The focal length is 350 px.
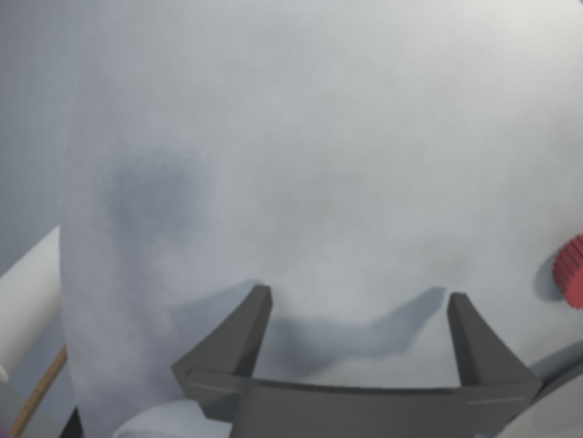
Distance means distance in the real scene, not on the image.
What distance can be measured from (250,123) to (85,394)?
12.15 inches

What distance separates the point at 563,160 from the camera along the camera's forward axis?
9.8cm

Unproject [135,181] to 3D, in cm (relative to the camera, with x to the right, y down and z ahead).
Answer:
(-6.6, -1.6, 13.8)

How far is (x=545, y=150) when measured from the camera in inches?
3.86

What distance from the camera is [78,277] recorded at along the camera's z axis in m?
0.178

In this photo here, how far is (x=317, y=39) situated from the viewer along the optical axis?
99 mm

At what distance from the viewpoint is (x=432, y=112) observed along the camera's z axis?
102 mm

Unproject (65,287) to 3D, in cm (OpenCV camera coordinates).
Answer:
(-14.3, 4.0, 18.7)

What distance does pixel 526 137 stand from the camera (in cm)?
9.8

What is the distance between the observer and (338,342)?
0.161 meters

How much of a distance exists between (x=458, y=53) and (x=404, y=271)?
84 millimetres

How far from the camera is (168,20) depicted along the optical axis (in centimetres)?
10.4

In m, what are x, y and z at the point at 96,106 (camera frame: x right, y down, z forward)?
(-0.081, -0.045, 0.124)

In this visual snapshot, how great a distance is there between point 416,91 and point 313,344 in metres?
0.123

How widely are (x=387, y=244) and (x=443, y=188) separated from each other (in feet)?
0.099

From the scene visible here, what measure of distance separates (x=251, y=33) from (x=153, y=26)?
0.038 meters

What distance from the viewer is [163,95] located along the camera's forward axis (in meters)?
0.117
